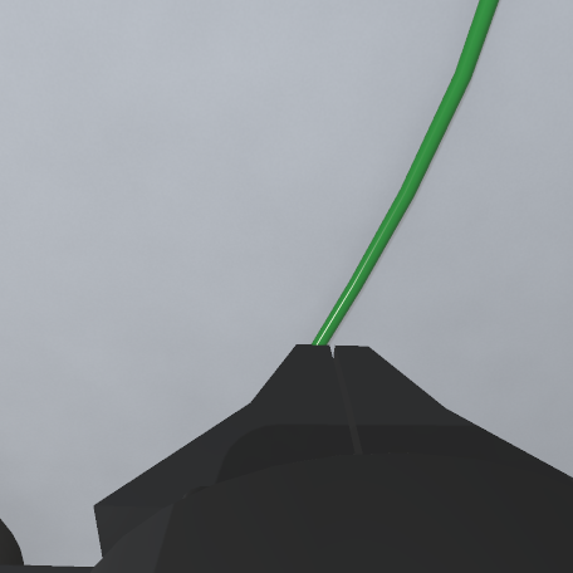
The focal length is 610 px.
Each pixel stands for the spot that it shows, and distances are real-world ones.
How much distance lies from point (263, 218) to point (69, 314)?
0.229 feet

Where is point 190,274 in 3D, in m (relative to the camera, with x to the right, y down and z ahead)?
(-0.029, -0.004, 0.185)

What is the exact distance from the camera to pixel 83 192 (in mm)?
170

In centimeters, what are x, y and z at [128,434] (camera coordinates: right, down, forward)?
(-5.7, 5.3, 21.6)

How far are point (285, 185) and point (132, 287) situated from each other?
5.7 cm

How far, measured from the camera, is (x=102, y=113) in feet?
0.524

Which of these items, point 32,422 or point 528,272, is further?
point 32,422

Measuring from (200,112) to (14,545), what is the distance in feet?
0.631

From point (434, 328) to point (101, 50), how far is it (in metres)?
0.128

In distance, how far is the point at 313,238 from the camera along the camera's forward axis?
0.181m

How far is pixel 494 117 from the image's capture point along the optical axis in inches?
6.51

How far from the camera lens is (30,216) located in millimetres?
173

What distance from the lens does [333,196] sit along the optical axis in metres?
0.174

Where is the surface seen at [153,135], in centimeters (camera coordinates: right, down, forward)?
(-3.6, -4.1, 16.3)

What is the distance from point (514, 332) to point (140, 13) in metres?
0.147

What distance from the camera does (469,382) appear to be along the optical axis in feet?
0.691

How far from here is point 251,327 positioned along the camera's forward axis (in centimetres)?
19.6

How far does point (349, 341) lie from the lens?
0.200 meters

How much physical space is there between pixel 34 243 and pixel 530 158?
144 mm
